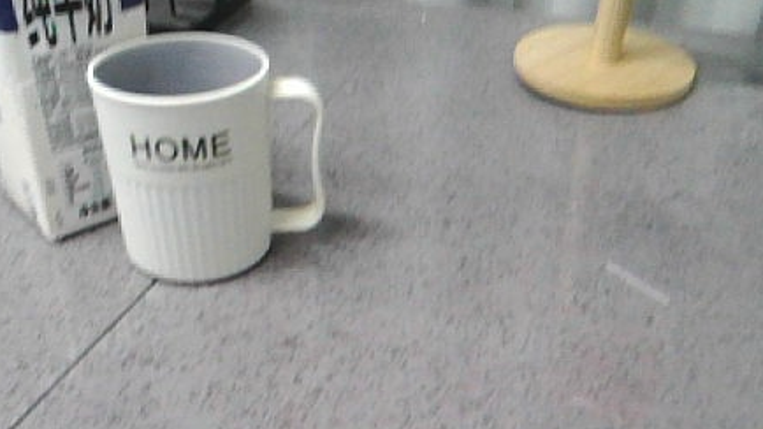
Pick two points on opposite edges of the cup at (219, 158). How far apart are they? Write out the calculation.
Real size ~ 11.7 cm
Endpoints: (191, 32), (244, 267)
Size in pixels = sqrt((244 - 191)**2 + (267 - 32)**2) = 241 px
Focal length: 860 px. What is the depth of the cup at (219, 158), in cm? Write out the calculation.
Depth = focal length * real size / size in pixels = 860 * 11.7 / 241 = 41.8 cm
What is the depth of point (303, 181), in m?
0.517
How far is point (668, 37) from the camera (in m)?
0.700
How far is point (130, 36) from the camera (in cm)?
43.5
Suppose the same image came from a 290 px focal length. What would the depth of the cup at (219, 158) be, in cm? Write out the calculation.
Depth = focal length * real size / size in pixels = 290 * 11.7 / 241 = 14.1 cm
